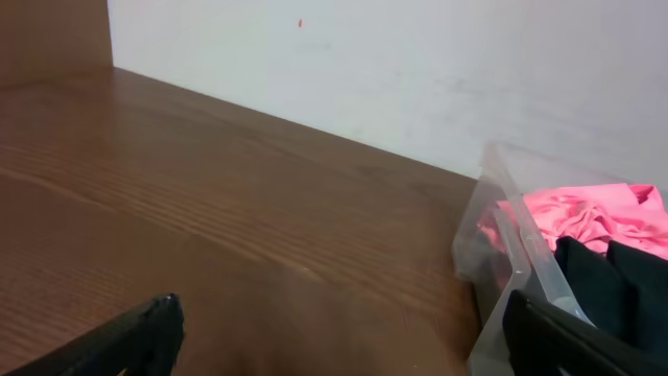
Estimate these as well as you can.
How far should the hand move laterally to line up with the pink garment at (599, 214), in m?
right: 0.246
Compute the depth of the pink garment at (599, 214) in camera coordinates. In m, please.
0.311
